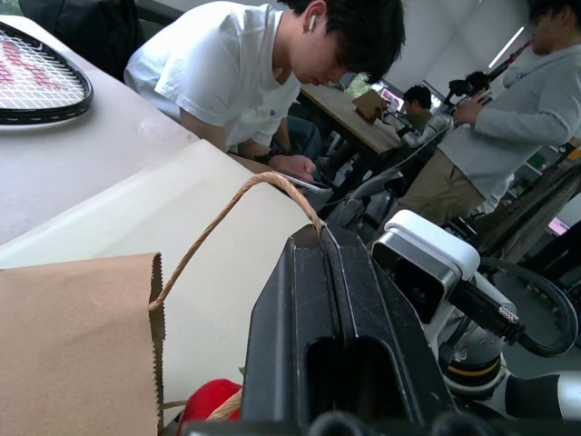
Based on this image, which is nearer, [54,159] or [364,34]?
[54,159]

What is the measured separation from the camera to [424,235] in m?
0.169

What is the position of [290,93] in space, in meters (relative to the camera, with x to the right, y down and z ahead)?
(-0.004, -0.345, 0.968)

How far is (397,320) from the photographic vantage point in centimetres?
6.4

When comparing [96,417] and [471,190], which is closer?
[96,417]

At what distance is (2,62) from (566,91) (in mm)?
1402

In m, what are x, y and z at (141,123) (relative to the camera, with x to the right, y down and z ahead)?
(-0.249, -0.161, 0.589)

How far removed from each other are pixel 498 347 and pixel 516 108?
3.992 feet

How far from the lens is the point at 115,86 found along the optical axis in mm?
638

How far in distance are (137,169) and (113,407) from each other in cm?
41.7

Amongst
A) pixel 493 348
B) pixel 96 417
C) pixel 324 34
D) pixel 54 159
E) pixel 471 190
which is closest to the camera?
pixel 96 417

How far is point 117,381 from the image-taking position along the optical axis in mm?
132

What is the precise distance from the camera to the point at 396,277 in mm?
174

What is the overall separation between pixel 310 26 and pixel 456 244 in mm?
719

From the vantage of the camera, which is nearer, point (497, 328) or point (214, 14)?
point (497, 328)

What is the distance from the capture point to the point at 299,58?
0.786m

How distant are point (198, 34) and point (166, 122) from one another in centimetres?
21.6

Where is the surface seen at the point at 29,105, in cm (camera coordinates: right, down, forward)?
(-32.4, -14.2, 43.5)

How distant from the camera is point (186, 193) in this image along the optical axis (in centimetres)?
51.1

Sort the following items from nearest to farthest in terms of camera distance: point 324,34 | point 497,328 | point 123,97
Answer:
point 497,328 → point 123,97 → point 324,34

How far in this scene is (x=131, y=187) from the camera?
0.454m

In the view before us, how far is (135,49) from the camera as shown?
0.901 meters

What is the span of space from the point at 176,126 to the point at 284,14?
37.4cm
